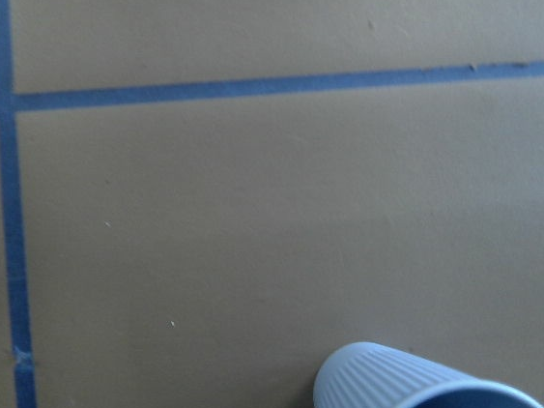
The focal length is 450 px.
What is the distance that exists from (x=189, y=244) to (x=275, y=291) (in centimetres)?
5.4

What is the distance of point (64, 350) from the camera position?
9.18 inches

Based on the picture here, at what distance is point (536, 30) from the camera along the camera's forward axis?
0.919 ft

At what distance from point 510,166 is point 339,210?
4.29 inches

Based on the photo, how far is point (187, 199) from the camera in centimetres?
24.7

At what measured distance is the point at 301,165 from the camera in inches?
10.09

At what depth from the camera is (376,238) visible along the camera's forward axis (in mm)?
259

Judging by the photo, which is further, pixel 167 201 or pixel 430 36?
pixel 430 36

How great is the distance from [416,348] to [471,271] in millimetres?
55

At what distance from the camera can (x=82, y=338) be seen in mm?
235

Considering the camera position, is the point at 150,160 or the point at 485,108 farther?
the point at 485,108

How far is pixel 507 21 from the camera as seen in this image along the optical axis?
10.95 inches

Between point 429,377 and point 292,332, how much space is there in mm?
94

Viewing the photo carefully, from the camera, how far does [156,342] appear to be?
239 millimetres

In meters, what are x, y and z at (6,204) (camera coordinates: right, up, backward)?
(-0.140, 0.000, -0.235)

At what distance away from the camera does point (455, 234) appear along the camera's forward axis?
0.264m

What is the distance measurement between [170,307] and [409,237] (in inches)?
5.53

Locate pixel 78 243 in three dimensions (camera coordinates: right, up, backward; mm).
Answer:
(-103, -21, -238)

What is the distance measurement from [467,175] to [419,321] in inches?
3.55

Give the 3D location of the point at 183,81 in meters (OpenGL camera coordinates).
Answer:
(-0.050, 0.068, -0.251)
